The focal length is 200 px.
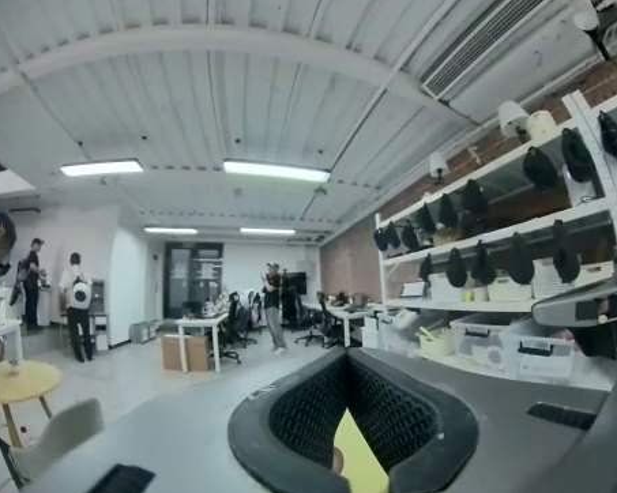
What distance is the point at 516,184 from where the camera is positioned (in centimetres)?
103.6

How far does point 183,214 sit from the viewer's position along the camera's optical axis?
4463mm

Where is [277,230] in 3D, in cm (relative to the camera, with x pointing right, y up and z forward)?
(-70.7, 35.2, 467.5)

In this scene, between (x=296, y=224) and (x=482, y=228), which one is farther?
(x=296, y=224)

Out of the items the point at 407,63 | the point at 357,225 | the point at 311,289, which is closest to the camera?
the point at 407,63

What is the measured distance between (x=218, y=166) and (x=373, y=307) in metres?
2.902

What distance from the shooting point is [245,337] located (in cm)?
446.5

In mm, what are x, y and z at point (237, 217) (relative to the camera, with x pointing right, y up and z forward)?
(-1645, 674, 4742)

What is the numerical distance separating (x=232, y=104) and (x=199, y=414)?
2.936 m

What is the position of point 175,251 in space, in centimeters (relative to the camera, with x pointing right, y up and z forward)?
(-371.5, -12.6, 539.1)

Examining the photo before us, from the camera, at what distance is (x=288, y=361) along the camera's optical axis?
3.097m

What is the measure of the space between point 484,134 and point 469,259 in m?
1.258

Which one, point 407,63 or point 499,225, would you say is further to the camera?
point 407,63

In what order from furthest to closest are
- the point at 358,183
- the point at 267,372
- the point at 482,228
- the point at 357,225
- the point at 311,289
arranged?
the point at 311,289 > the point at 357,225 > the point at 358,183 > the point at 267,372 > the point at 482,228

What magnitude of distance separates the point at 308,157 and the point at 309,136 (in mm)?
400

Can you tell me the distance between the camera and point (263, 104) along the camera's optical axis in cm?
177.4

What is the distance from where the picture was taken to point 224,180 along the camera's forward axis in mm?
3024

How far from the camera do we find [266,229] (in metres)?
4.621

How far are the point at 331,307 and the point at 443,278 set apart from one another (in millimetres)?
3282

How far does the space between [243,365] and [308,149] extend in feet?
10.683

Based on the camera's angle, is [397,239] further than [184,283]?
No

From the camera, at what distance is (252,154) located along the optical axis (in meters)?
2.546

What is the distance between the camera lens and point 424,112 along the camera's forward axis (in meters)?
1.705
